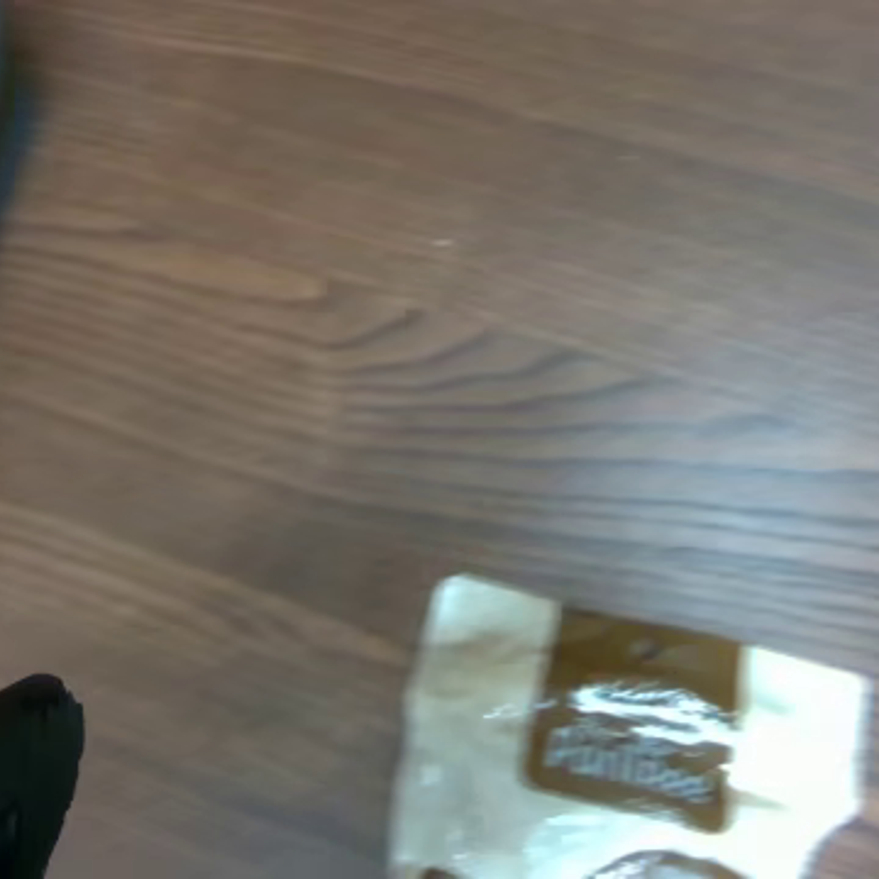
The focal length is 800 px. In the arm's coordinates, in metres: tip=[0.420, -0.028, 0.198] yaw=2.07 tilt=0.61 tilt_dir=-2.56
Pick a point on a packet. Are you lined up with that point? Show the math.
Packet: pixel (633, 748)
Where the gripper would land, going straight down: (514, 615)
Error right in the picture ≈ 0.043 m
Error up in the picture ≈ -0.046 m
Picture right, in the arm's axes = (cos(yaw), sin(yaw)) = (cos(2.07), sin(2.07)) = (-0.479, 0.878)
Picture up, in the arm's axes = (-sin(yaw), cos(yaw)) = (-0.878, -0.479)
Move = error right × picture right + error up × picture up = 0.043 × (-0.479, 0.878) + (-0.046) × (-0.878, -0.479) = (0.020, 0.060) m
New position = tip + move = (0.420, -0.028) + (0.020, 0.060) = (0.440, 0.032) m
Distance to move = √(0.020² + 0.060²) = 0.063 m
Lined up (within 0.02 m)? 0.063 ≥ 0.02, so no
